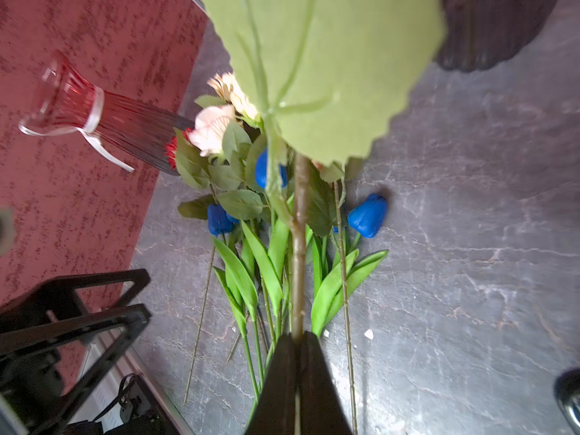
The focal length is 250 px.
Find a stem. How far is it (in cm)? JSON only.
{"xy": [340, 246], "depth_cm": 25.6}
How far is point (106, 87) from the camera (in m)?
0.502
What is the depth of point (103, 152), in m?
0.393
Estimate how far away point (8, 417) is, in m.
0.130
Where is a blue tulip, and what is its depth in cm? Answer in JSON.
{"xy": [365, 219], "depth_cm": 25.1}
